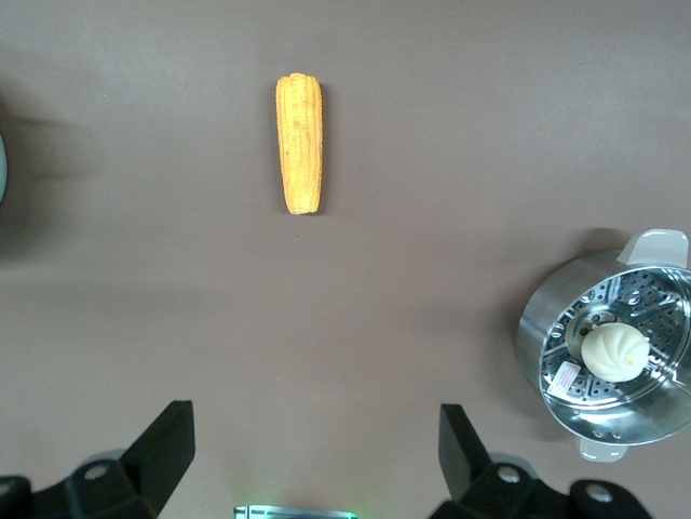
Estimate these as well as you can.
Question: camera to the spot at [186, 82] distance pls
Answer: About 0.488 m

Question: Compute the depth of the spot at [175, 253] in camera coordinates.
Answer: About 0.542 m

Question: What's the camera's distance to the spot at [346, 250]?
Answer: About 0.541 m

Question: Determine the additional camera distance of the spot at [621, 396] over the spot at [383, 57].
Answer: About 0.108 m

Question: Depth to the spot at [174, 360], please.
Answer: About 0.583 m

